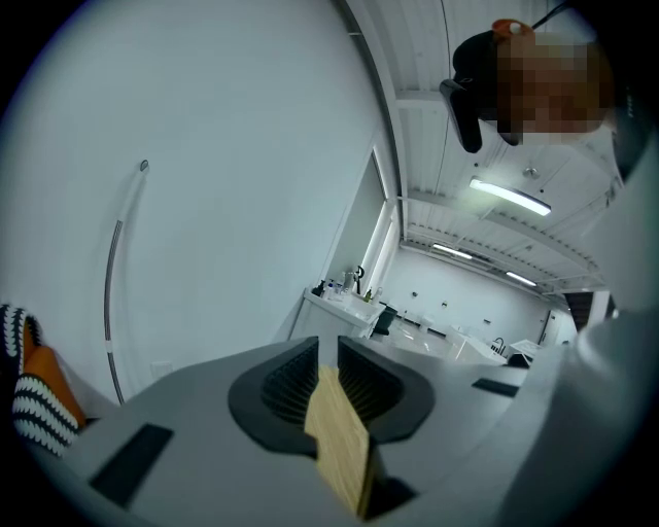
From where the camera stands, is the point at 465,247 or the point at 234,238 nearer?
the point at 234,238

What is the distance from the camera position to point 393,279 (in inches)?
190.15

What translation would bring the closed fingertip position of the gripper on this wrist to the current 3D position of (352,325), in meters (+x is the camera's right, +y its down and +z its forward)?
(0.140, 0.343, 0.824)

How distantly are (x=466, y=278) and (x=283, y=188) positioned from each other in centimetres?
569.4

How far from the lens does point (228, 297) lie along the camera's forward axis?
1.995ft

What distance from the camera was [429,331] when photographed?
13.846 ft

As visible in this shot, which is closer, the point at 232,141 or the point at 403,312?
the point at 232,141

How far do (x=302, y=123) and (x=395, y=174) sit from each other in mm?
2296

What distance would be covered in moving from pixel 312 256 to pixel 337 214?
391 millimetres

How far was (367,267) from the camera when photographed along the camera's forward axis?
279.3 centimetres

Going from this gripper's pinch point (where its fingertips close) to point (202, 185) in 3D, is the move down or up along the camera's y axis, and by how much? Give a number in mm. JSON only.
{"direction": "up", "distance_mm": 309}

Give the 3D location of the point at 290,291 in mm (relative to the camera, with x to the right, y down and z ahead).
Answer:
(-249, 186, 982)

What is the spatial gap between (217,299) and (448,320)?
574.6 cm

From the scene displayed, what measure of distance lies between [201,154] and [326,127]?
73.4 centimetres

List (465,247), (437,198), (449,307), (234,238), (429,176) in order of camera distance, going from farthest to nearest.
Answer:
(449,307) > (465,247) > (437,198) > (429,176) > (234,238)

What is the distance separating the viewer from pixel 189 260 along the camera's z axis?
1.423 feet

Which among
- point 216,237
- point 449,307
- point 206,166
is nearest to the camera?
point 206,166

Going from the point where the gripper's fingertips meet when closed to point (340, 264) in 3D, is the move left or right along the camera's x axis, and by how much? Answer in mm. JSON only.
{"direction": "right", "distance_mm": 126}

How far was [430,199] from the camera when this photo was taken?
2480mm

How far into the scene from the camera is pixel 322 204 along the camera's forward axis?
3.208ft

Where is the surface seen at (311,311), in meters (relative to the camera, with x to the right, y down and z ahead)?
(-0.128, 0.347, 1.082)

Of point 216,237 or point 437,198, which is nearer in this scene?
point 216,237

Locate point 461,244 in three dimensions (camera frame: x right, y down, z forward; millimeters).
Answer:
(3619, -515, 3472)

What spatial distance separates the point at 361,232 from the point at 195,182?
2062mm

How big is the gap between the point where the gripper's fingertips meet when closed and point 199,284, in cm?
62.3

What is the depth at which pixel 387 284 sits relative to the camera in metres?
4.862

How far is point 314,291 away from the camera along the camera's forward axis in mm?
1134
